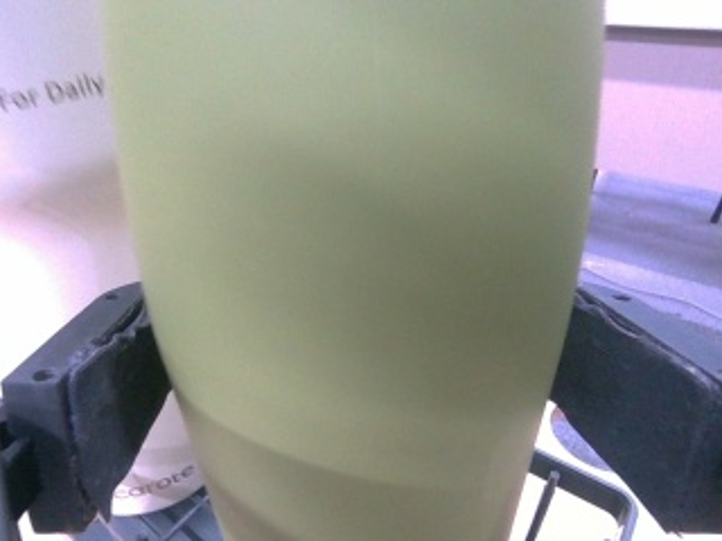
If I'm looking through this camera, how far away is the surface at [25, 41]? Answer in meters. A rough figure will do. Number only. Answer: 0.1
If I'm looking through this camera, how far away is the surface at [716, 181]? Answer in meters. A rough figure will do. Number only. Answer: 1.3
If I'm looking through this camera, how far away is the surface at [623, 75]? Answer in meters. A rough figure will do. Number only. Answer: 1.3
